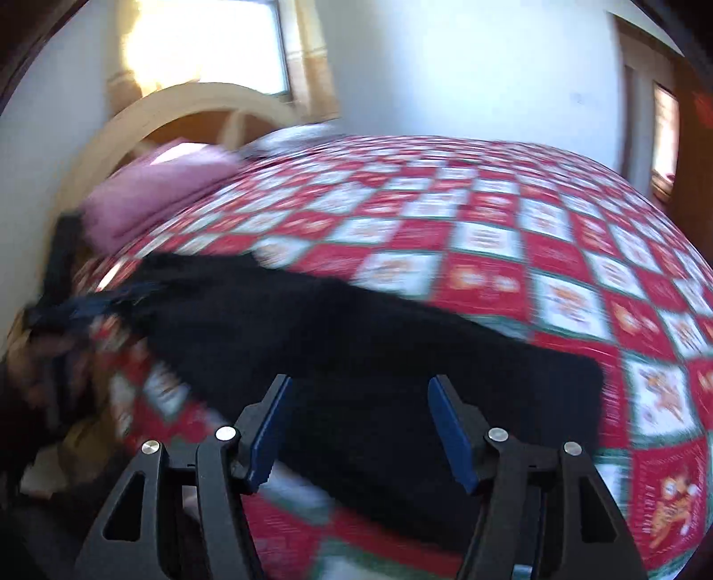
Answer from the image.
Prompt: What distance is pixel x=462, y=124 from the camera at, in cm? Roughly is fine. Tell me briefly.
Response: Looking through the camera, pixel x=462, y=124 is about 177 cm away.

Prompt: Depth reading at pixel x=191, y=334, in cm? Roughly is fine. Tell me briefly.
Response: The depth of pixel x=191, y=334 is 25 cm.

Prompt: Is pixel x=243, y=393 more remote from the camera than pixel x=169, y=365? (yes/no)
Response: No

